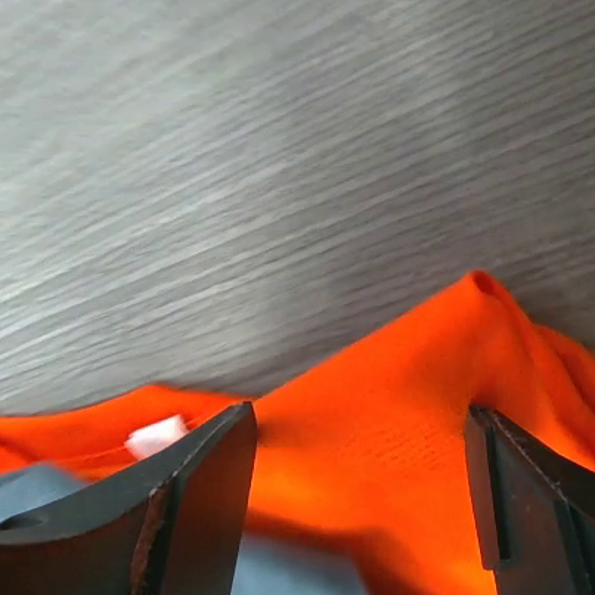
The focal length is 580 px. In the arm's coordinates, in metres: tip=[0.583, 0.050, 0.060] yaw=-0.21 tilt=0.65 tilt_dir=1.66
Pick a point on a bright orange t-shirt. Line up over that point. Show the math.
Bright orange t-shirt: pixel (360, 477)
Spot straight below the gripper: (360, 421)
Gap right in the image ≈ 0.001 m
Gap up in the image ≈ -0.015 m
Image right, in the arm's axes = (cos(yaw), sin(yaw)) = (cos(-0.21), sin(-0.21)) = (0.978, -0.208)
Image up, in the arm's axes = (-sin(yaw), cos(yaw)) = (0.208, 0.978)
Move = gap right × image right + gap up × image up = 0.001 × (0.978, -0.208) + (-0.015) × (0.208, 0.978) = (-0.002, -0.015) m
Target = tip + move = (0.583, 0.050) + (-0.002, -0.015) = (0.581, 0.035) m
Distance to move = √((-0.002)² + (-0.015)²) = 0.015 m
Lined up before moving (within 0.02 m)? 0.015 < 0.02, so yes
